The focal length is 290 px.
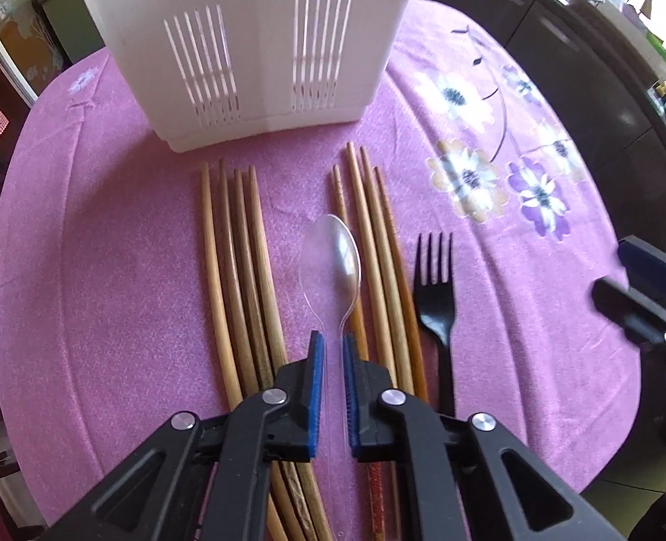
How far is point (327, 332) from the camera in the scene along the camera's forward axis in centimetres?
14.2

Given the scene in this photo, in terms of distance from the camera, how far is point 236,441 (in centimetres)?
6.2

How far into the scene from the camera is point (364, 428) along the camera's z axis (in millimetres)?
72

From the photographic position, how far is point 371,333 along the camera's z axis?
5.66 inches

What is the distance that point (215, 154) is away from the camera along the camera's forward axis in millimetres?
160

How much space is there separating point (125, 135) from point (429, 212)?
0.22m

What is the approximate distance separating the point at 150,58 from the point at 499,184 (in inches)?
8.75

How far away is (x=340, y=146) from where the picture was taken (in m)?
0.17

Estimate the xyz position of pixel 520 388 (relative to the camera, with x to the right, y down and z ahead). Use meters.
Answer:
(0.118, 0.074, 0.145)

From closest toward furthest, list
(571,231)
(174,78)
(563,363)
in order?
(174,78) < (563,363) < (571,231)

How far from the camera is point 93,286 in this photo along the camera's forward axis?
132 mm

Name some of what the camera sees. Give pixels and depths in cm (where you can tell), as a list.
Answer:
- black plastic fork (437, 284): 15.2 cm
- white slotted utensil holder (249, 40): 9.3 cm
- clear plastic spoon (330, 256)

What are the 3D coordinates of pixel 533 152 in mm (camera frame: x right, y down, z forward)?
(174, -102, 194)

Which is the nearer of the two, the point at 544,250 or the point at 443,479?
the point at 443,479

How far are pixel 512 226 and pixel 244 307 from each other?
176mm

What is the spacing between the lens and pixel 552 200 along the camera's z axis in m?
0.18

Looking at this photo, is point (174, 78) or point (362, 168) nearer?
point (174, 78)

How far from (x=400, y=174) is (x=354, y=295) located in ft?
0.27
